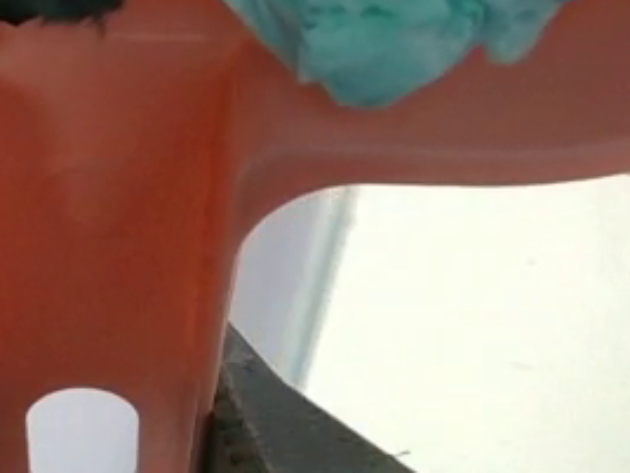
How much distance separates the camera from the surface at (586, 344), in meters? 0.446 meters
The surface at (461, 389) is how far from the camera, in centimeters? 48.9 centimeters
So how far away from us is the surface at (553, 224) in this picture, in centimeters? 44.6 centimeters
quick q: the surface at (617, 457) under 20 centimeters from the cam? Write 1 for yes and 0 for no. 0
